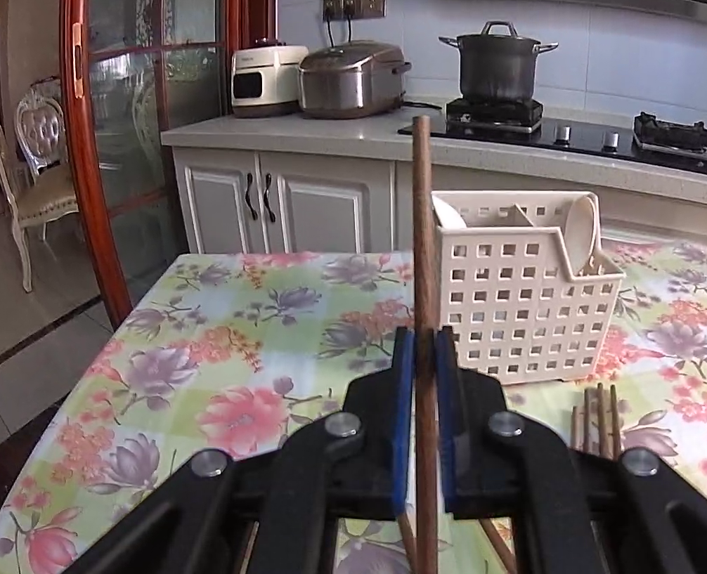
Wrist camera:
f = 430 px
> How much distance separates the camera from the spot at 89,299?
6.5 feet, roughly.
> How much distance separates the camera from the spot at 306,0?
4.5 feet, roughly.
> How much distance separates the camera from the spot at 485,389?
0.3 feet, roughly.
> How much distance separates the camera from the spot at 244,130?
3.6 feet, roughly.
